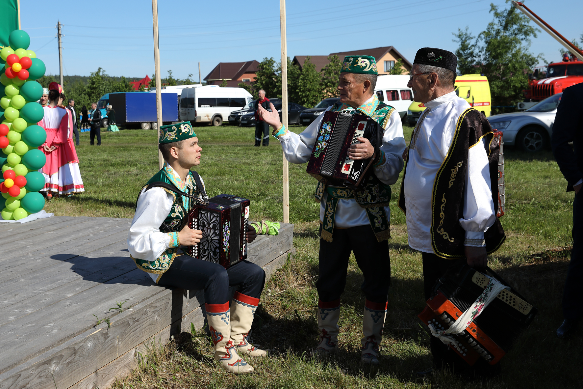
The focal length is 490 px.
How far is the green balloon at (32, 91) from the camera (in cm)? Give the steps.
Edges: (19, 91), (42, 91)
Physical size: about 27.6 cm
Size in pixels = 42 - 19 = 23 px
Depth = focal length * physical size / size in pixels = 490 * 27.6 / 23 = 588.0 cm
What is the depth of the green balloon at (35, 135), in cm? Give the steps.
Edges: (21, 135), (46, 135)
Physical size: about 30.5 cm
Size in pixels = 46 - 21 = 25 px
Depth = focal length * physical size / size in pixels = 490 * 30.5 / 25 = 597.8 cm
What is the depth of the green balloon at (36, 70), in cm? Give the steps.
Edges: (35, 57), (35, 79)
Physical size: about 26.0 cm
Size in pixels = 79 - 57 = 22 px
Depth = focal length * physical size / size in pixels = 490 * 26.0 / 22 = 579.1 cm
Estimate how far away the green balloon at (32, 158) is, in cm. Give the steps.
Edges: (21, 159), (46, 159)
Physical size: about 29.7 cm
Size in pixels = 46 - 21 = 25 px
Depth = focal length * physical size / size in pixels = 490 * 29.7 / 25 = 582.1 cm
